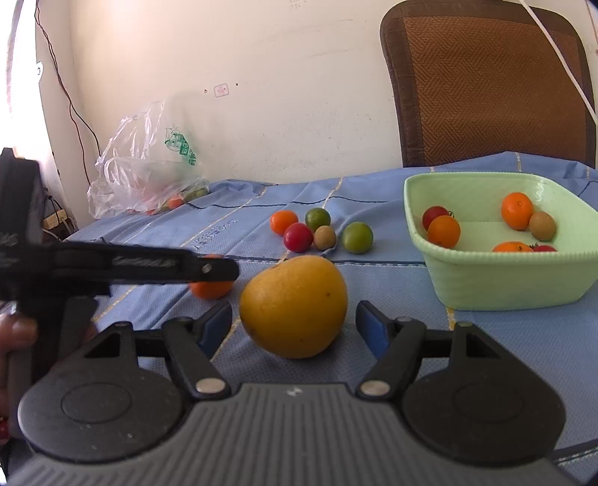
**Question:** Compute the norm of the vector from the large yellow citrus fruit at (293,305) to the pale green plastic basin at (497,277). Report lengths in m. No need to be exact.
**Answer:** roughly 0.11 m

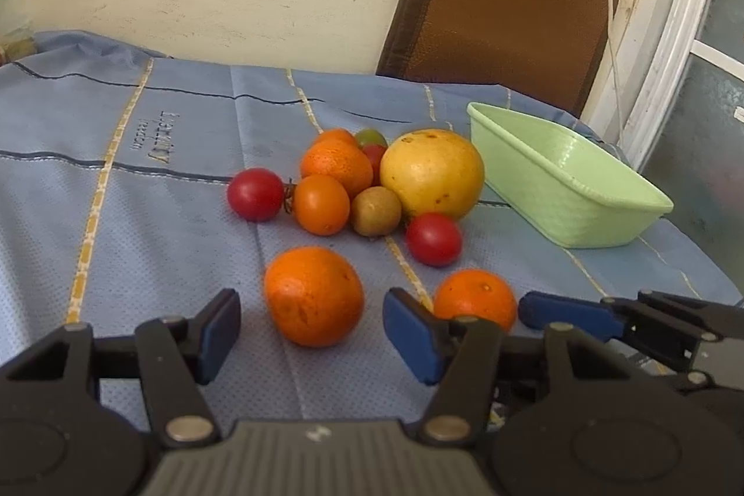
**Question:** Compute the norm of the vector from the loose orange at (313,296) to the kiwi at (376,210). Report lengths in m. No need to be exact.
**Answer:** roughly 0.09 m

